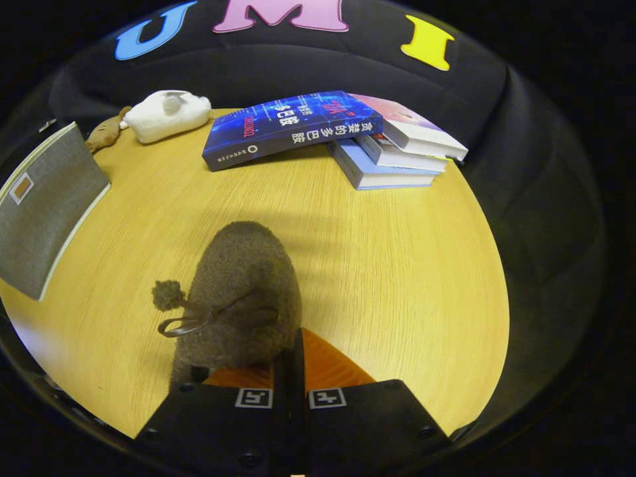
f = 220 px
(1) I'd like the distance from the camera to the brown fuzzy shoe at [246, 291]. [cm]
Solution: 12.0
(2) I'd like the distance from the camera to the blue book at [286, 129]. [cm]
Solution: 25.5
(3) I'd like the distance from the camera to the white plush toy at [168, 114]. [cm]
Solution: 27.6
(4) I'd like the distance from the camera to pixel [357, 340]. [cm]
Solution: 17.6
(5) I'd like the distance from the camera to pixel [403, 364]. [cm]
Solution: 16.4
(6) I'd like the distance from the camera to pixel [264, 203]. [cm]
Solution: 25.8
